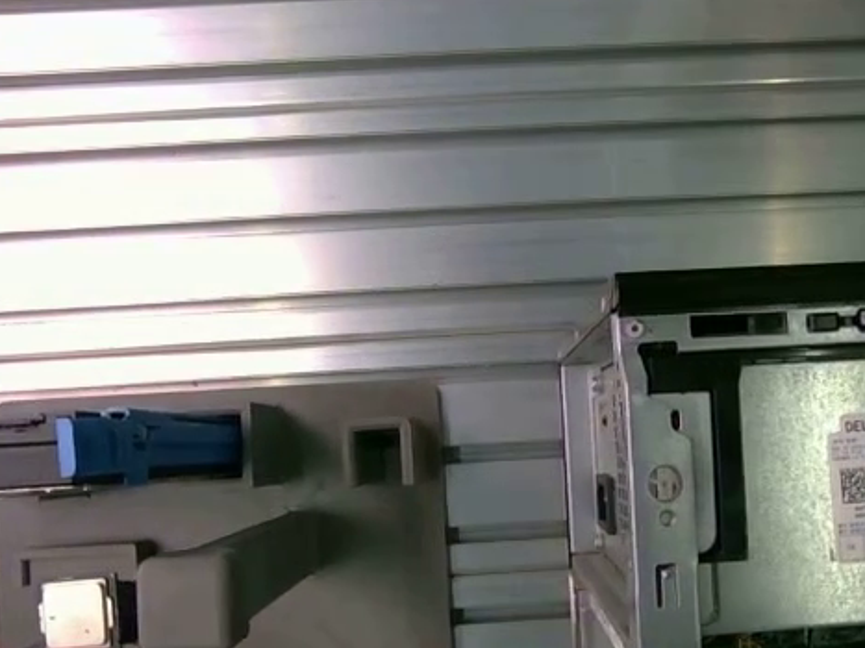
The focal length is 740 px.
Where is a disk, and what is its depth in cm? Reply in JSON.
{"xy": [149, 447], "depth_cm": 23.8}
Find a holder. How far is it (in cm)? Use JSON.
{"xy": [382, 571], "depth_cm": 35.4}
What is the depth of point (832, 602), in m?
0.21
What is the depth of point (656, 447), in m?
0.19
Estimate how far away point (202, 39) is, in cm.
36.6
